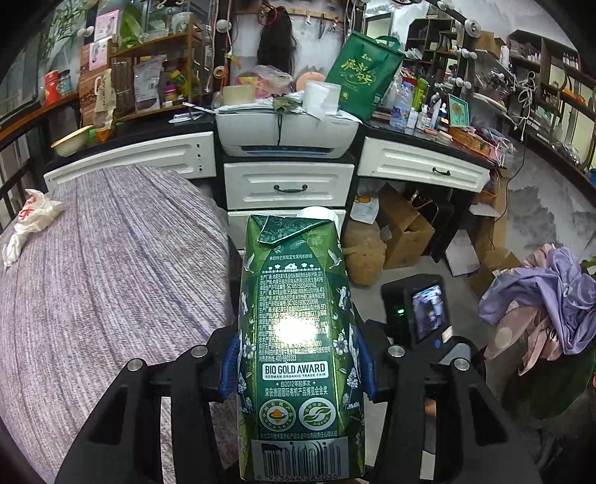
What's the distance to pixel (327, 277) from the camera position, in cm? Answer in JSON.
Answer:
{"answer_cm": 9.0}
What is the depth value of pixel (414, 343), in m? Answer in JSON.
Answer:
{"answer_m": 0.162}
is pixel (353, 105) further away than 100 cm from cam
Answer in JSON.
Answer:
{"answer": false}
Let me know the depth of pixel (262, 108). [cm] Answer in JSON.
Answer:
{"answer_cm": 52.3}
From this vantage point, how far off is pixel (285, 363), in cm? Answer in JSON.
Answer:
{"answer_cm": 7.3}
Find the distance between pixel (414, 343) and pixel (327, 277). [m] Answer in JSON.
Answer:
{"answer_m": 0.130}
